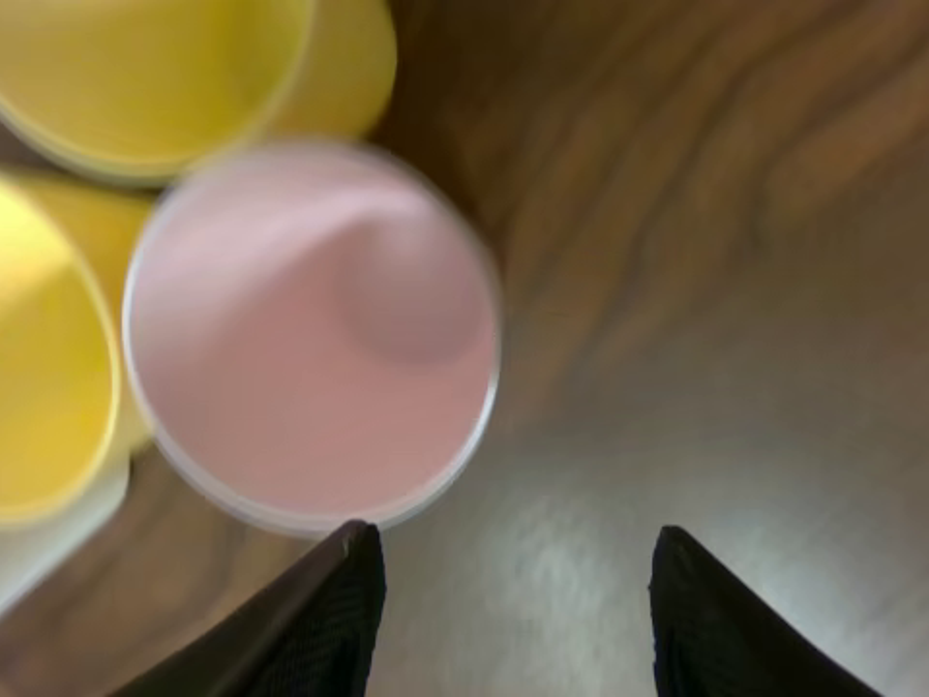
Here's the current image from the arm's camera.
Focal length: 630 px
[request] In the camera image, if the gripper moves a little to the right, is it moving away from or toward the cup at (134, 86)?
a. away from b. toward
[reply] a
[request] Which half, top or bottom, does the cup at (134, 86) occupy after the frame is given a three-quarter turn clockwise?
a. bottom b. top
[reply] a
